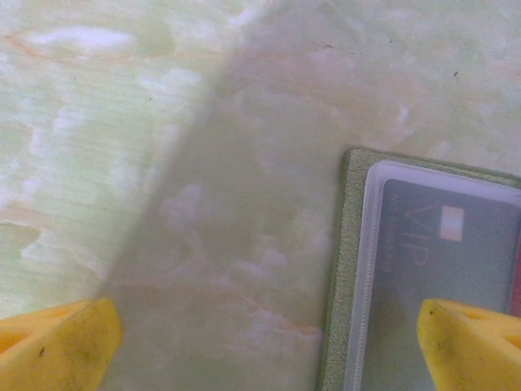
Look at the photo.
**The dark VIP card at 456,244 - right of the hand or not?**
Yes.

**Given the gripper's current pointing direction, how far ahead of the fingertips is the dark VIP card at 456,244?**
0.022 metres.

